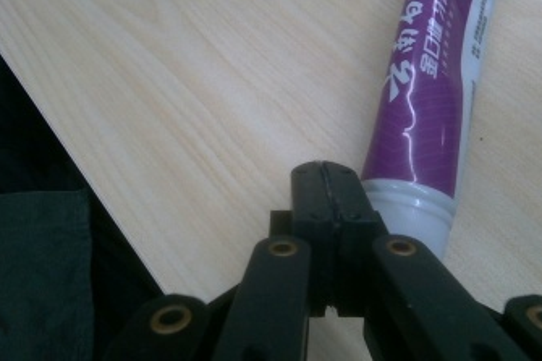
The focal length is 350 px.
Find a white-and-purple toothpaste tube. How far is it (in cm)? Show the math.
Pixel: (418, 149)
Edges: (380, 99), (470, 115)
Size in pixels = √((470 − 380)² + (115 − 99)²) = 91 px
True size ≈ 3.2 cm
Depth = focal length × true size / size in pixels = 350 × 3.2 / 91 = 12.3 cm
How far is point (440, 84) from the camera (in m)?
0.119
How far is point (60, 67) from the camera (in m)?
0.153
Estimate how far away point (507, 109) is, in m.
0.136
